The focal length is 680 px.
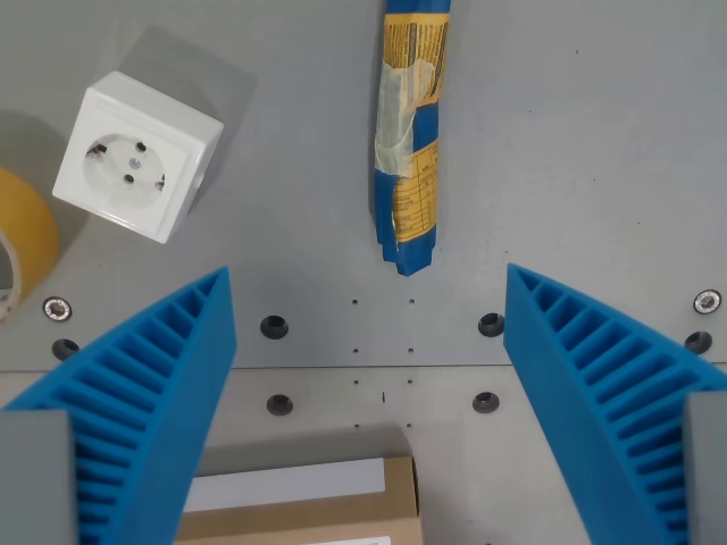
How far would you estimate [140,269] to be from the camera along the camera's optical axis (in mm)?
427

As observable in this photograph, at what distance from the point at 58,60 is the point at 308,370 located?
236mm

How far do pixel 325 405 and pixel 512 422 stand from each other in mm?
131

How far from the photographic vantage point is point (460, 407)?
18.61 inches

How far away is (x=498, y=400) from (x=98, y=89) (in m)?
0.311

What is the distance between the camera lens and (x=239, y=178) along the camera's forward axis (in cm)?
40.2

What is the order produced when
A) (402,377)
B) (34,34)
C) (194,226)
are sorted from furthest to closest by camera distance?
(402,377), (194,226), (34,34)

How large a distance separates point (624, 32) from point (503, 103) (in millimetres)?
71

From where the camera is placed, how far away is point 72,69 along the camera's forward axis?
1.228ft

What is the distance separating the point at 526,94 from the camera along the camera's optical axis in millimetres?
382

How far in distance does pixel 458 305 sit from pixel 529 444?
0.124 metres

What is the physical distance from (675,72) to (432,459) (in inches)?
11.56

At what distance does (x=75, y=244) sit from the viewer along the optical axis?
0.419 meters

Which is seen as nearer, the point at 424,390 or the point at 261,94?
the point at 261,94

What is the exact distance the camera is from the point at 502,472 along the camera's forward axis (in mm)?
498

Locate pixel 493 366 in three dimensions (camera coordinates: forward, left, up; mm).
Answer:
(459, -84, -58)

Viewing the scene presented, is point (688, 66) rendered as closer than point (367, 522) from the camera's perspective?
Yes

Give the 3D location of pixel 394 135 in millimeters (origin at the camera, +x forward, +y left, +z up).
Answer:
(357, -14, 75)

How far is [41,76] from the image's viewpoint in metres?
0.376

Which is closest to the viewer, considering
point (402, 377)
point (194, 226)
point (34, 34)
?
point (34, 34)

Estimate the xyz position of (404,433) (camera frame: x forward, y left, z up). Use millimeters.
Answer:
(482, -26, -108)

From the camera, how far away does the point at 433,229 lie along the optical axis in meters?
0.396

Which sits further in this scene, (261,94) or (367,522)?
(367,522)
